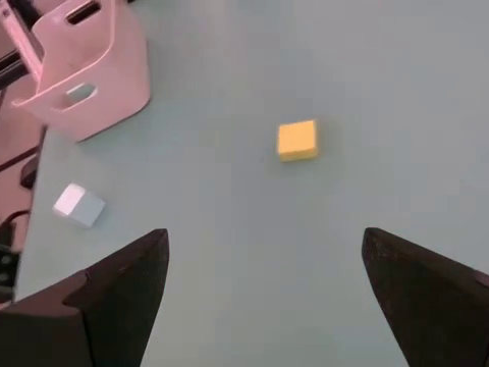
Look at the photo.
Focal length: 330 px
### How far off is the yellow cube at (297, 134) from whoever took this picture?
roughly 26.8 centimetres

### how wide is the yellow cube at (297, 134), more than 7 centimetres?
no

